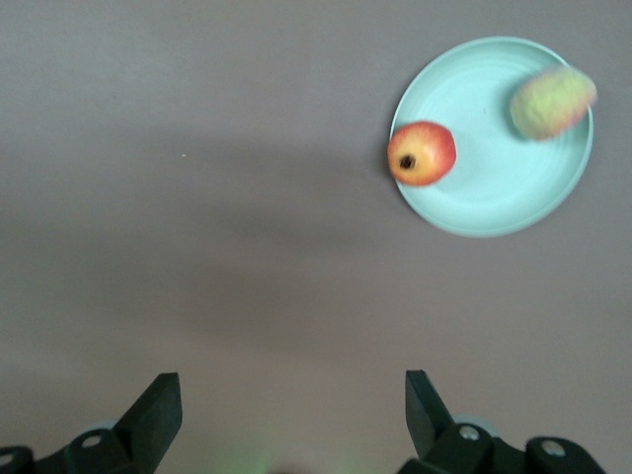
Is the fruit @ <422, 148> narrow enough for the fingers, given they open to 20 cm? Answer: Yes.
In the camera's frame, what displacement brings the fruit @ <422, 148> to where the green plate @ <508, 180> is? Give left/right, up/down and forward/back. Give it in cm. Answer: 12.1 cm right / 2.7 cm down / 5.0 cm forward.
